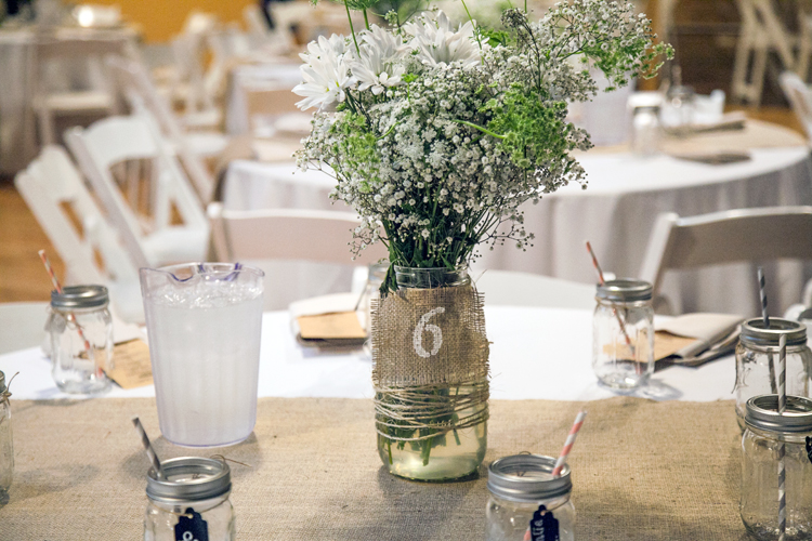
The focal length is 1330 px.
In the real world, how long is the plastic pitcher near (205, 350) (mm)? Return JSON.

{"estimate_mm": 188}

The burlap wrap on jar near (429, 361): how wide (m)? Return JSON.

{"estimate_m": 0.112}

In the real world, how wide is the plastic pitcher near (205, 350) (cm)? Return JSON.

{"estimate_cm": 11.2}

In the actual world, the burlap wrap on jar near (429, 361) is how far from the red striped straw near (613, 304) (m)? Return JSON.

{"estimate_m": 0.354}

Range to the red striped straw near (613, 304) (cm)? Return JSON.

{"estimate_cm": 156.2}

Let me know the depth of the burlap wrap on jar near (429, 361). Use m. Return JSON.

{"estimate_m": 1.290}

